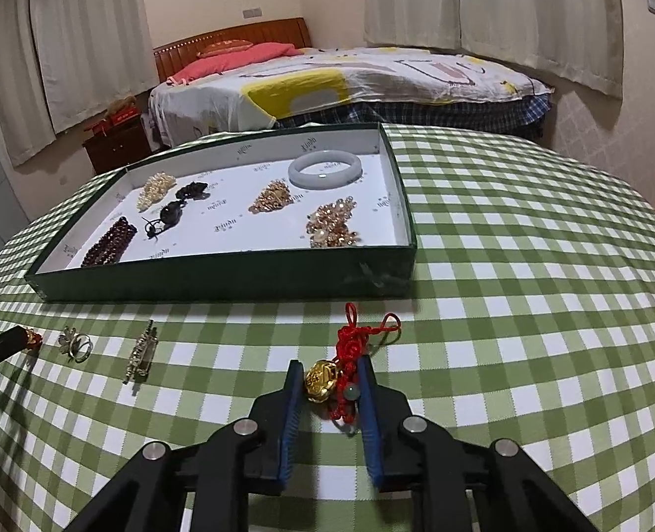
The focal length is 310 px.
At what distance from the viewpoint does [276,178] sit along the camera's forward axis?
286 mm

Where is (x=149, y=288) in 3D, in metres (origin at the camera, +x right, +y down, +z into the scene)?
(-0.114, 0.012, 0.170)

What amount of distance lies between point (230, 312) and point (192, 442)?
3.04 inches

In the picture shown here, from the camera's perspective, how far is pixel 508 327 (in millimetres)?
138

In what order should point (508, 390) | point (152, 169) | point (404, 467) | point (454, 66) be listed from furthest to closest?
point (454, 66), point (152, 169), point (508, 390), point (404, 467)

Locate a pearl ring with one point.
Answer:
(76, 343)

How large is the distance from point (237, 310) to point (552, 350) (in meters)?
0.176

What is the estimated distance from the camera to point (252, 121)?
0.502 m

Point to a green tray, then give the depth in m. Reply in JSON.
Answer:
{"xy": [219, 277], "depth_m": 0.158}

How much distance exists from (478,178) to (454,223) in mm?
94

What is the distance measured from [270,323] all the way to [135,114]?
7.365ft

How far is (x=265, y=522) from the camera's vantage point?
8.3 cm

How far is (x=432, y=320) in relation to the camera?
0.485 feet

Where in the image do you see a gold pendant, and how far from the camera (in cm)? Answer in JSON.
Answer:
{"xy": [321, 380], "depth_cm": 11.3}

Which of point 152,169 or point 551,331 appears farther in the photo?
point 152,169

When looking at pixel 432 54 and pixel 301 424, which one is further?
pixel 432 54

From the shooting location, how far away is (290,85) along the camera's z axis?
1.660 ft

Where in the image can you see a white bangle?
(325, 170)

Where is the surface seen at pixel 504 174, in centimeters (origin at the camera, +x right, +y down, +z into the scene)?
(18.5, -10.1, 27.1)

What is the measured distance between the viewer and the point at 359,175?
270 mm

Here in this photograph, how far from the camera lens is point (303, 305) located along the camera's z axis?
16.5 cm

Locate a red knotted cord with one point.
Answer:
(352, 341)

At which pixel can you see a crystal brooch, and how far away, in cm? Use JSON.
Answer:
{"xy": [142, 358], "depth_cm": 14.0}
